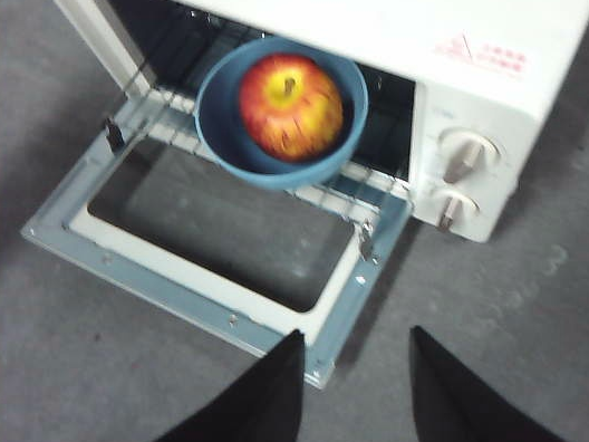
Operator: Is the oven at 463,46 left or right of the gripper, and by how much?
A. 0.057 meters to the left B. 0.057 meters to the right
Robot: B.
Operator: How far left or right of the fingertips is the blue bowl at 220,127?
A. 0.095 meters to the left B. 0.095 meters to the right
Robot: A.
Operator: From the jaws, how far left or right is the apple at 290,99?
A. 0.043 meters to the right B. 0.043 meters to the left
Robot: B.
Operator: how far forward along the gripper's pointing direction is the apple at 290,99 relative to the finger tips
A. 0.238 meters B. 0.345 meters
Robot: A.
Operator: How much reach is still needed along the approach axis to get level with the blue bowl at 220,127?
A. 1.028 meters B. 0.509 meters C. 0.252 meters D. 2.077 meters
Robot: C.
